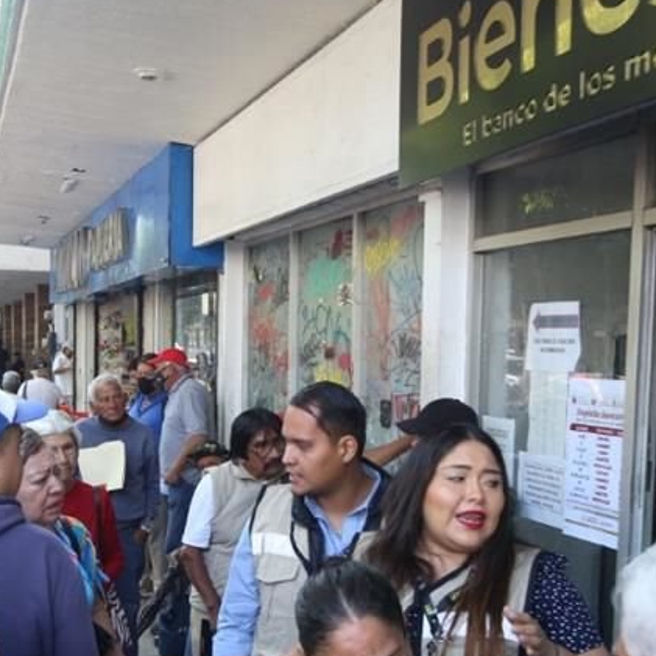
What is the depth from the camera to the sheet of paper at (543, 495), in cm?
435.9
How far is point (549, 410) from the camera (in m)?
4.344
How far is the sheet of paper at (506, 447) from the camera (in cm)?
468.0
